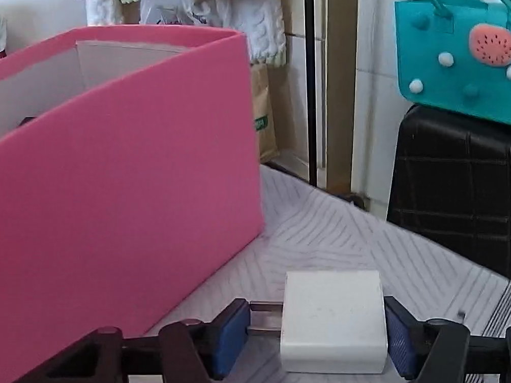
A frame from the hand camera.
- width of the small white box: 36 mm.
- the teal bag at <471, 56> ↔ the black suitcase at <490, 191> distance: 246 mm.
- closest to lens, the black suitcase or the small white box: The small white box.
